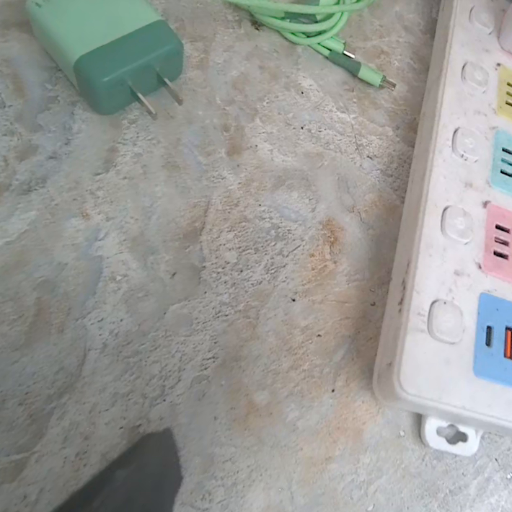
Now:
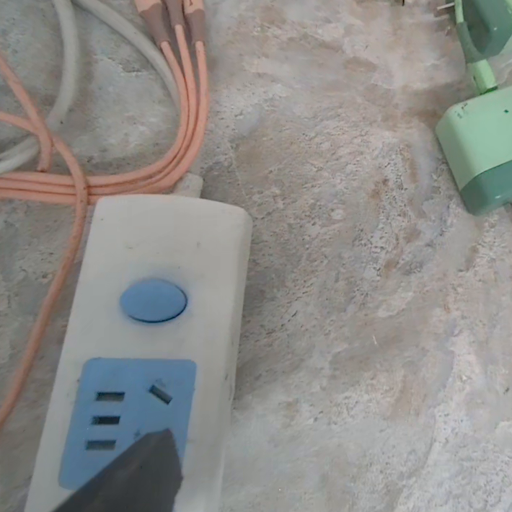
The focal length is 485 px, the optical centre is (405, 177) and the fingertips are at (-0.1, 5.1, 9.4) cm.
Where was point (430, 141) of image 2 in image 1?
[37, 51]
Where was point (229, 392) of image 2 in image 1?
out of view
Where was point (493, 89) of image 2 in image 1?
out of view
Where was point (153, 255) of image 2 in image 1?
out of view
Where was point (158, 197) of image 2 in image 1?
out of view
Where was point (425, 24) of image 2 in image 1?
out of view
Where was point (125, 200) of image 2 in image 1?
out of view
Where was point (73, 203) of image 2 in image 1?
out of view
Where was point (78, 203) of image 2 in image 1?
out of view
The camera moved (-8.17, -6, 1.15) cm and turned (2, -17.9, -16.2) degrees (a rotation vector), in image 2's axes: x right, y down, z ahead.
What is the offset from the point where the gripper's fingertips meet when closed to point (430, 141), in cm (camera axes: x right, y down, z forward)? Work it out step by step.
Same point in image 1: (37, 51)
Lens distortion: small
With the camera's turn undone = (37, 51) rotated by (-2, 17.9, 16.2) degrees = (273, 23)
Disparity in x = 273 - 430 = -157 px
Pixels from centre = 273 - 405 = -132 px
Depth = (focal length * move right - pixels from centre * move ahead) / disparity = (485 * (-8.17) - (-132) * 1.15) / (-157) = (-3962.45 - (-151.8)) / (-157) = -3810.65 / (-157) = 24.3 cm
Right of the camera ~ 1.3 cm
Down from the camera ~ -1.6 cm
From the fingertips = (right, down, depth) - fingertips = (1.3, -1.6, 24.3) - (-0.1, 5.1, 9.4) = (1.4, -6.7, 14.9) cm
Is that point where the fingertips would close? no
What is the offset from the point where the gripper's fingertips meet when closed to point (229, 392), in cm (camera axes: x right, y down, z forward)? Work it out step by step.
Same point in image 1: out of view, so can't triangulate
Estimated depth ~ 17.0 cm
Right of the camera ~ -6.1 cm
Down from the camera ~ 7.0 cm
From the fingertips = (right, down, depth) - fingertips = (-6.1, 7.0, 17.0) - (-0.1, 5.1, 9.4) = (-6.0, 1.9, 7.6) cm
Is that point where the fingertips would close? no
